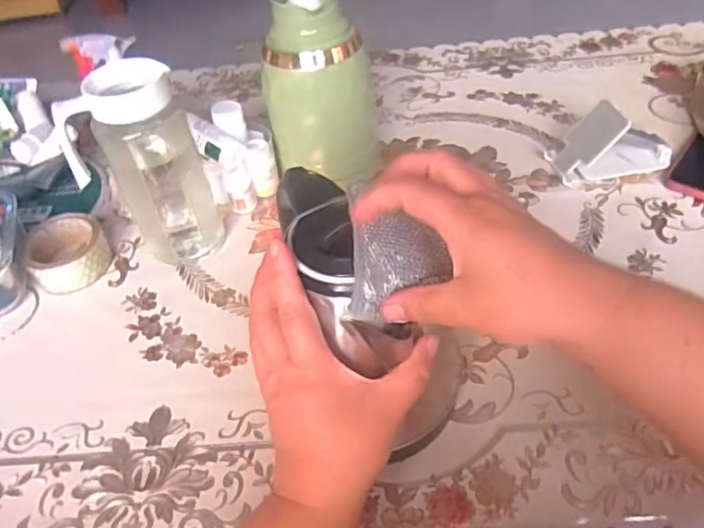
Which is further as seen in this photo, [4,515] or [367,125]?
[367,125]

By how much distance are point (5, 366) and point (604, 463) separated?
554 mm

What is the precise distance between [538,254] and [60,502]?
1.360 ft

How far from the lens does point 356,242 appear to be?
336mm

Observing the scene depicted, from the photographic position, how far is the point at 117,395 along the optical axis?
51.2cm

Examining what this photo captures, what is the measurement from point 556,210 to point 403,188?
375 millimetres

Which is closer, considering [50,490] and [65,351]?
[50,490]

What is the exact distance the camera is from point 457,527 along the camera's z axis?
15.99 inches

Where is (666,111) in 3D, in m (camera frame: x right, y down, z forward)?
(0.430, -0.208, 0.750)

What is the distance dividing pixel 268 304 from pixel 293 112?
347 millimetres

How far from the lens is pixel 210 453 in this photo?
464mm

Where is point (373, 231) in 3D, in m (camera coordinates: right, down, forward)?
(0.013, -0.020, 0.341)

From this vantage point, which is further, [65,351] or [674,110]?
[674,110]

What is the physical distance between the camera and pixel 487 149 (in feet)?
2.372

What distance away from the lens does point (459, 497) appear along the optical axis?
0.418 meters

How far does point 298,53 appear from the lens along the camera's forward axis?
600 millimetres

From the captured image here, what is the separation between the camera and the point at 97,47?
0.656 m

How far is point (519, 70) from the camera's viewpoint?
2.847 ft

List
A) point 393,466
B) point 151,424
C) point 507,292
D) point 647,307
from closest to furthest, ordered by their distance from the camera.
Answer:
1. point 647,307
2. point 507,292
3. point 393,466
4. point 151,424

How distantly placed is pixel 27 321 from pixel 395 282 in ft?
1.463

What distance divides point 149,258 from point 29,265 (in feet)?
0.388

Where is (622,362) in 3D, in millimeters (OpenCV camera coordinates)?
(128, 46, 260)

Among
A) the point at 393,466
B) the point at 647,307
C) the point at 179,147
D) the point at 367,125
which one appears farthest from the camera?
the point at 367,125
